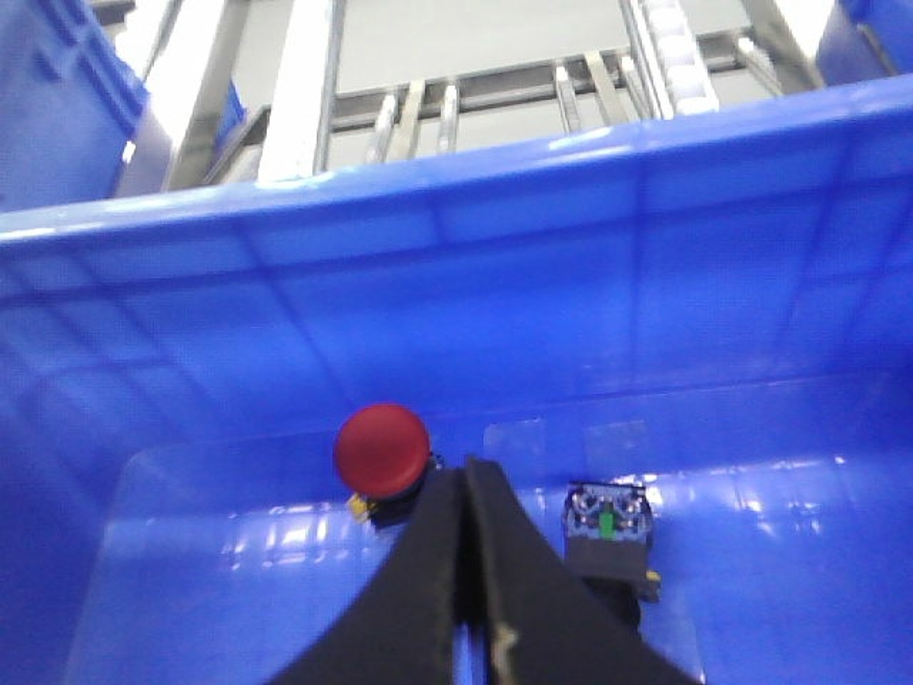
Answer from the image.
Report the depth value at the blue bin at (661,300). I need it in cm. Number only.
27.4
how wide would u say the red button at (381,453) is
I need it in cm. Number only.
3.6
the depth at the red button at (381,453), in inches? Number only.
10.4
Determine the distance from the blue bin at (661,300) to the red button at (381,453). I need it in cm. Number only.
12.3
